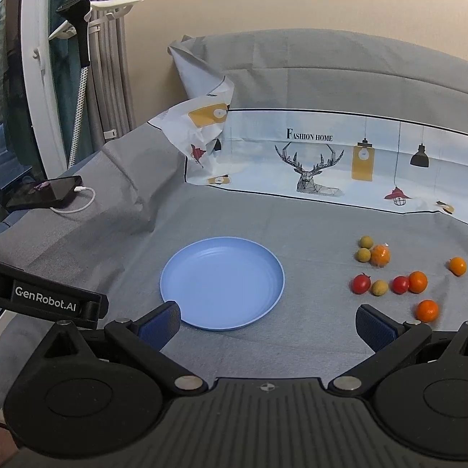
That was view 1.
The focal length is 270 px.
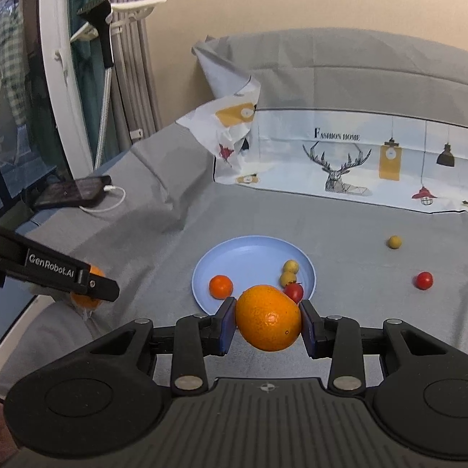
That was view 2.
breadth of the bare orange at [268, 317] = 3.3 centimeters
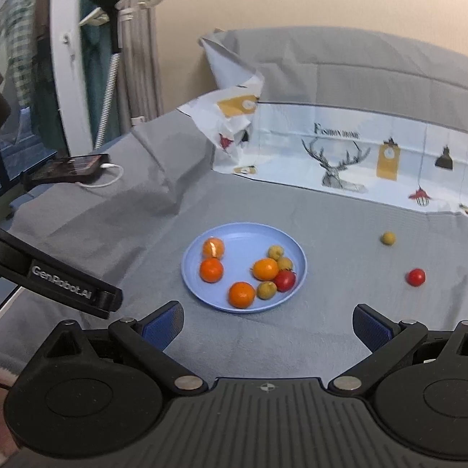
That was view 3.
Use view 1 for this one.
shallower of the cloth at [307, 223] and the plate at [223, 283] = the plate
